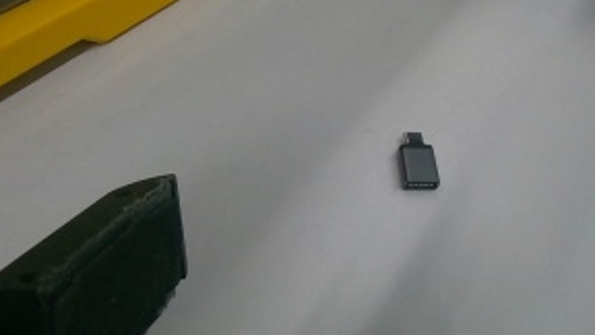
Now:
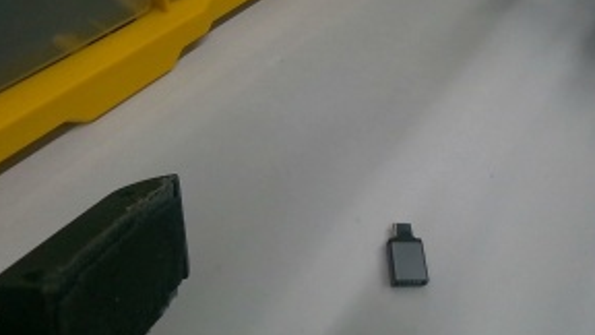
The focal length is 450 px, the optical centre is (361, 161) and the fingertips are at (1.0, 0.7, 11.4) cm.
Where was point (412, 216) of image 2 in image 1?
[423, 126]
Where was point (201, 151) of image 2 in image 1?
[215, 72]
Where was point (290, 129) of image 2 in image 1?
[301, 51]
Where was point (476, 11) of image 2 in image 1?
out of view
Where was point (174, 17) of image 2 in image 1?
out of view
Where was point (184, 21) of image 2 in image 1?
out of view
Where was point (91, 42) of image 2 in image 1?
out of view
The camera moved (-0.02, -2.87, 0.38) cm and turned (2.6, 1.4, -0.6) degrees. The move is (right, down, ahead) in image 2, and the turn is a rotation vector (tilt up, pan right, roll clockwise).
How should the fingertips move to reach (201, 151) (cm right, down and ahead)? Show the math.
Same point in image 1: (215, 72)
Lens distortion: small
Corrected for the turn = (215, 72) rotated by (-2.6, -1.4, 0.6) degrees = (205, 91)
Shift in y = 91 − 151 = -60 px
Pixels from centre = 91 − 161 = -70 px
Depth = (focal length × move down − pixels from centre × move ahead) / shift = (450 × (-2.87) − (-70) × 0.38) / (-60) = (-1291.5 − (-26.6)) / (-60) = -1264.9 / (-60) = 21.1 cm
Right of the camera = (x − centre x) × depth / focal length = (201 − 361) × 21.1 / 450 = -7.5 cm
Down from the camera = (y − centre y) × depth / focal length = (151 − 161) × 21.1 / 450 = -0.5 cm
From the fingertips = (right, down, depth) − fingertips = (-7.5, -0.5, 21.1) − (1.0, 0.7, 11.4) = (-8.5, -1.2, 9.7) cm
Is that point where the fingertips would close? no
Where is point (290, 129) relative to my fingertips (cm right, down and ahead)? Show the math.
Same point in image 1: (301, 51)
Lens distortion: small
Corrected for the turn = (301, 51) rotated by (-2.6, -1.4, 0.6) degrees = (291, 71)
Shift in y = 71 − 129 = -58 px
Pixels from centre = 71 − 161 = -90 px
Depth = (focal length × move down − pixels from centre × move ahead) / shift = (450 × (-2.87) − (-90) × 0.38) / (-58) = (-1291.5 − (-34.2)) / (-58) = -1257.3 / (-58) = 21.7 cm
Right of the camera = (x − centre x) × depth / focal length = (290 − 361) × 21.7 / 450 = -3.4 cm
Down from the camera = (y − centre y) × depth / focal length = (129 − 161) × 21.7 / 450 = -1.5 cm
From the fingertips = (right, down, depth) − fingertips = (-3.4, -1.5, 21.7) − (1.0, 0.7, 11.4) = (-4.4, -2.2, 10.3) cm
Is that point where the fingertips would close? no
